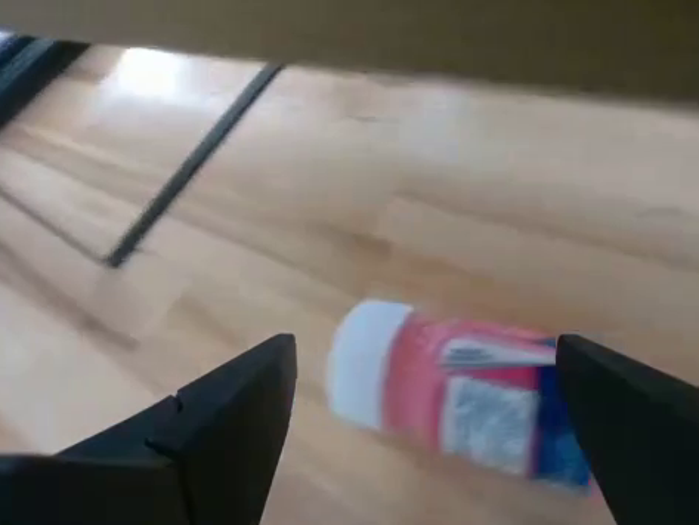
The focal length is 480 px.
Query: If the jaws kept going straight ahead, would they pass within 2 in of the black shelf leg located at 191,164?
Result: No
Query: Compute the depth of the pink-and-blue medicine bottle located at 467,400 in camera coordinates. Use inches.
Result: Maybe 4.7 in.
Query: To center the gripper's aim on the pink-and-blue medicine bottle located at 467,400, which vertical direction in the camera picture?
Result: Go down.
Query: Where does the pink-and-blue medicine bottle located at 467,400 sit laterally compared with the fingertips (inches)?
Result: Best guess: 0.4 in to the right.
